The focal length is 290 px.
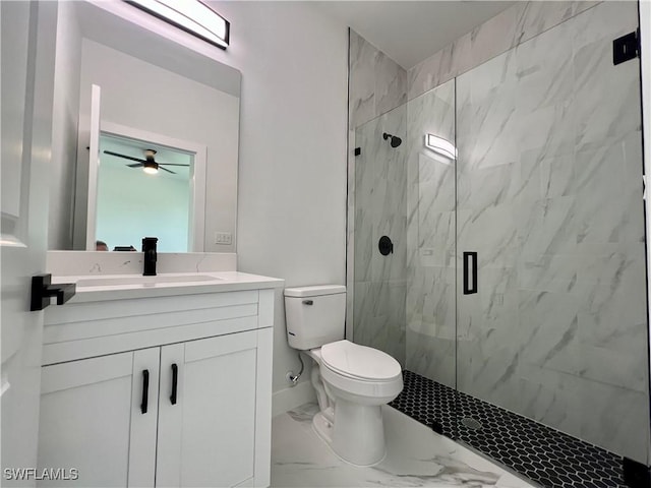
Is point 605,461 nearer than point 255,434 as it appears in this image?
No

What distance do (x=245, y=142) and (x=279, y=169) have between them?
0.81ft

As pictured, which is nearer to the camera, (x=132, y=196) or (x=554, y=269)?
(x=132, y=196)

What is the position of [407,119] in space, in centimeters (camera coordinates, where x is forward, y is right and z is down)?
(225, 63, -97)

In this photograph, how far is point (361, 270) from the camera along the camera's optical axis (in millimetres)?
2193

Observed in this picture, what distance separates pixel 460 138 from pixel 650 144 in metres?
1.69

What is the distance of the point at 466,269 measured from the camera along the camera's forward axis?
193 centimetres

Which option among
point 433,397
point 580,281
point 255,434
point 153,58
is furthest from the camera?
point 433,397

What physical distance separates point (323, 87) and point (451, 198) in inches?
47.0

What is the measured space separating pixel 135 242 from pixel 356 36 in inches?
84.6

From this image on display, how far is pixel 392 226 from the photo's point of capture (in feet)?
7.59

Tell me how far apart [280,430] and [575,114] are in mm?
2417

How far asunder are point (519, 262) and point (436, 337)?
754 millimetres

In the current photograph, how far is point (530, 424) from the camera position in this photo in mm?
1682

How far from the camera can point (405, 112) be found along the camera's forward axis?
226 centimetres

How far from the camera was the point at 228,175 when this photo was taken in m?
1.57

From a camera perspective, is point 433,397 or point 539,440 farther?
point 433,397

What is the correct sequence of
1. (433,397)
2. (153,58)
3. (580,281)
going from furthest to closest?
(433,397) > (580,281) > (153,58)

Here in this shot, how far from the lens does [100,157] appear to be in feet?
4.03

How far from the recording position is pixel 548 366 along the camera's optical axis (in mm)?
1700

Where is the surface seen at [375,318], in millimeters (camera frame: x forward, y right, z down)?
(2199, 381, 566)

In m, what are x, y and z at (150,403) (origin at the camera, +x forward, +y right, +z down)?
(0.87, -0.53, 0.48)

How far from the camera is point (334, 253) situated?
6.81 ft
